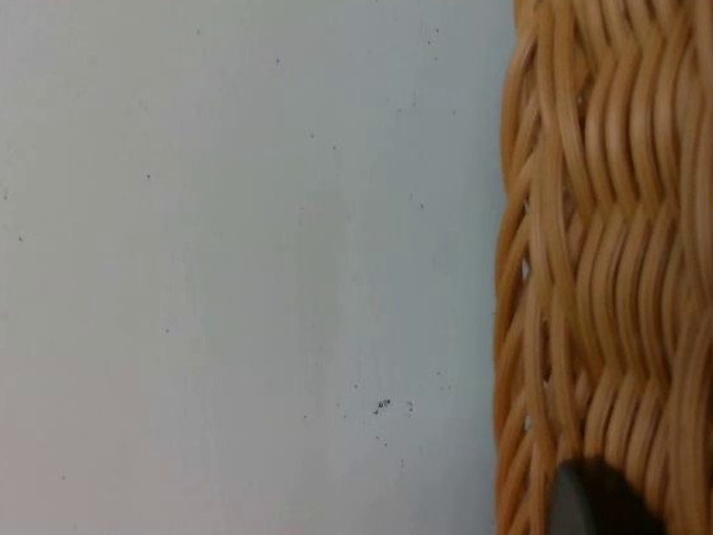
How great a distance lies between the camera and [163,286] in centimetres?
22.1

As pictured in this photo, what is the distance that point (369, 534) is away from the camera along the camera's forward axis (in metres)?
0.268

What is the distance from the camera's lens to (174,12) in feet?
0.724

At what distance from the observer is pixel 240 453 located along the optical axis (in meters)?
0.238

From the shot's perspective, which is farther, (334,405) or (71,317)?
(334,405)

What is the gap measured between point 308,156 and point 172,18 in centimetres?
5.7

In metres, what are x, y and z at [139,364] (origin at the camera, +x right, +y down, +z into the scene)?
(-0.060, 0.027, 0.218)

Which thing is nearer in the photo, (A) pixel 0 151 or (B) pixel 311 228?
(A) pixel 0 151

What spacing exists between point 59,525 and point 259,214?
0.102 metres

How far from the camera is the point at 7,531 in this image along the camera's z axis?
0.651ft

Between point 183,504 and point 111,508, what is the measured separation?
0.021m

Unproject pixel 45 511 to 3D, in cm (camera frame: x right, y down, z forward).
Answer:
(-8.0, 6.3, 20.4)

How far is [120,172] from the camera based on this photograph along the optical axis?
213mm

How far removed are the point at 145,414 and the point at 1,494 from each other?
4.0cm

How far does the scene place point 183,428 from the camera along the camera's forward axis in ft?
0.743

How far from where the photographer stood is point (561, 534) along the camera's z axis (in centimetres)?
11.8

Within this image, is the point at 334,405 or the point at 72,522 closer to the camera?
the point at 72,522

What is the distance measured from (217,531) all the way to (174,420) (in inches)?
1.48

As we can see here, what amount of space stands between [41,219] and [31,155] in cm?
1.6

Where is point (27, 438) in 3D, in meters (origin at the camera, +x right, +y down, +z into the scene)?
(-0.083, 0.044, 0.201)

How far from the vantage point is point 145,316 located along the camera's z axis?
21.8 centimetres
